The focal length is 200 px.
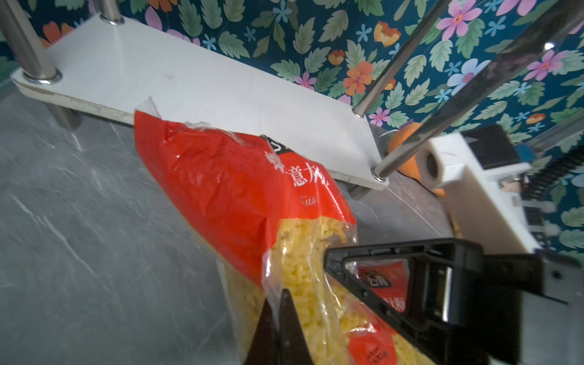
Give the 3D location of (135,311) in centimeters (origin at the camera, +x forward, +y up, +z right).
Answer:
(19.9, -11.6, -14.2)

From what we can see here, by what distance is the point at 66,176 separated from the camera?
24.0 cm

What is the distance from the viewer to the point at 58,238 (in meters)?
0.208

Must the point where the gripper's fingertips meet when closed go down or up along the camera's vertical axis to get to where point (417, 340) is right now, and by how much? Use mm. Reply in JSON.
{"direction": "down", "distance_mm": 29}

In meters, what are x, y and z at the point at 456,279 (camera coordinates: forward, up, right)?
(0.109, -0.047, 0.095)

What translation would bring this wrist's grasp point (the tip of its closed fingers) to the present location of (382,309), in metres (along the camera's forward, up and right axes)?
(0.033, -0.022, 0.064)

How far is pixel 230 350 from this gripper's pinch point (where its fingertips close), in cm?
16.5

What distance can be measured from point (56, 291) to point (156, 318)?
91 mm

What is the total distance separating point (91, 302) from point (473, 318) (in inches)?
11.55

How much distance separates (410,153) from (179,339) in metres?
0.355

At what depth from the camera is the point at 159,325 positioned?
0.200 meters

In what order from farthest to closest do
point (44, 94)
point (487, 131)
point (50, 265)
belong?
point (44, 94), point (50, 265), point (487, 131)

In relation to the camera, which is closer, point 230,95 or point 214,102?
point 214,102

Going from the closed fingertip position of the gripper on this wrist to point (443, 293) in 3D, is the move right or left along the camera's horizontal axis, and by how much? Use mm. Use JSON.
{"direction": "right", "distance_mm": 90}

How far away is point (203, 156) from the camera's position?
0.107 metres

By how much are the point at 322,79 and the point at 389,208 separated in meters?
0.353

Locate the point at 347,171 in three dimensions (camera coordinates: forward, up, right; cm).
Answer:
(32.3, 2.0, 10.7)

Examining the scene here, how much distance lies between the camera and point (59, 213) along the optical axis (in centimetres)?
21.9

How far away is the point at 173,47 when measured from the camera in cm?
33.4

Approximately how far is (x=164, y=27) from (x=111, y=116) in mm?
374

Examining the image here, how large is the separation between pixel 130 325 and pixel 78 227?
4.49 inches

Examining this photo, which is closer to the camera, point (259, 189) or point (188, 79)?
point (259, 189)

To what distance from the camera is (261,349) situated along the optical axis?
61 mm

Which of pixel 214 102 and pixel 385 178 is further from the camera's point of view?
pixel 385 178

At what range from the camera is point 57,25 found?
1.259 ft

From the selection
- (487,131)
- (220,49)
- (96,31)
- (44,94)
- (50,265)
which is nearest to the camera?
(487,131)

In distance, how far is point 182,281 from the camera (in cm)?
22.5
